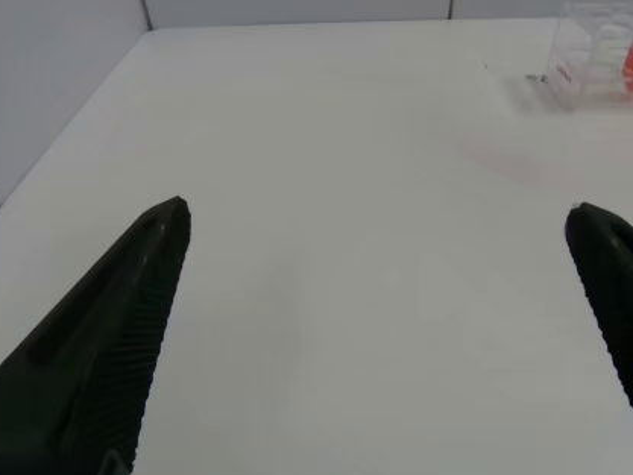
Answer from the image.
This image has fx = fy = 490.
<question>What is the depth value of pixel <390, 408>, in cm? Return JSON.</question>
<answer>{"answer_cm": 24.3}</answer>
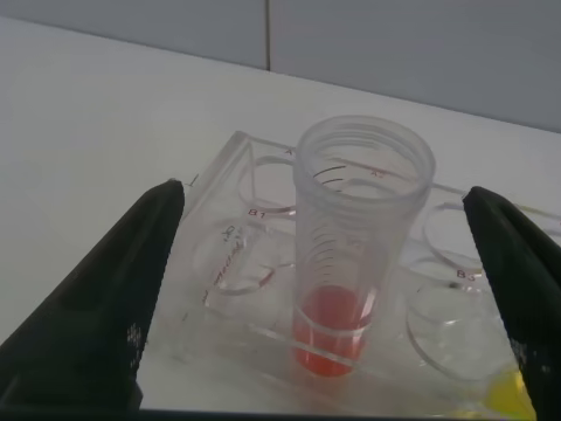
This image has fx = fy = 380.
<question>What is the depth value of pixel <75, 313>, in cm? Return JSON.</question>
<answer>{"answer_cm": 7.5}</answer>
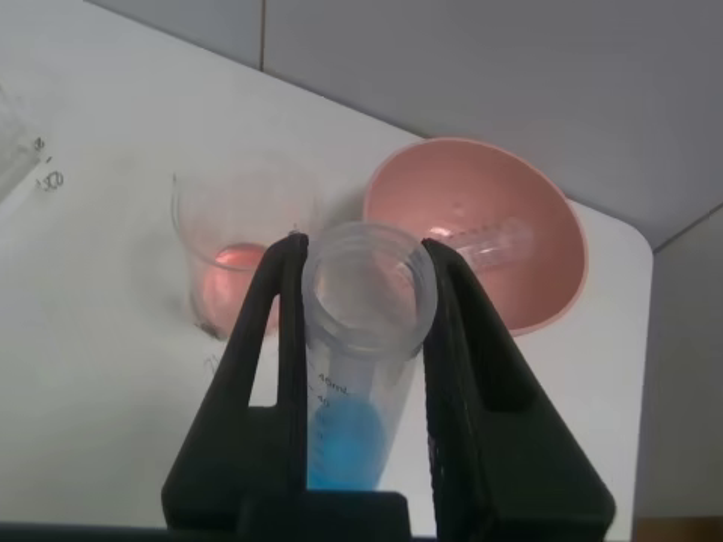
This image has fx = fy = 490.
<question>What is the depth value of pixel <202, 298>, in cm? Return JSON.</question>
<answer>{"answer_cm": 33.3}</answer>
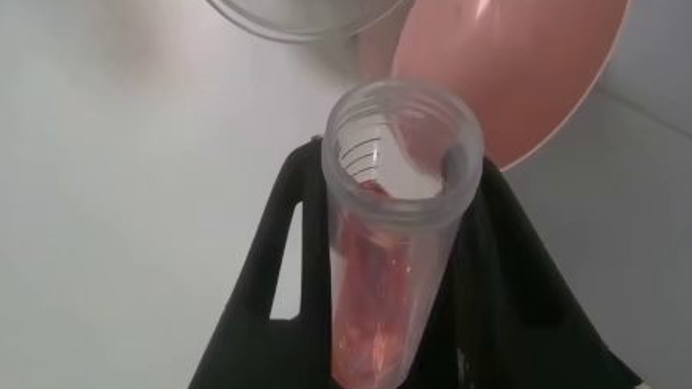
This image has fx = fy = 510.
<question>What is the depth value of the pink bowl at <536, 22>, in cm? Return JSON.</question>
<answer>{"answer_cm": 29.1}</answer>
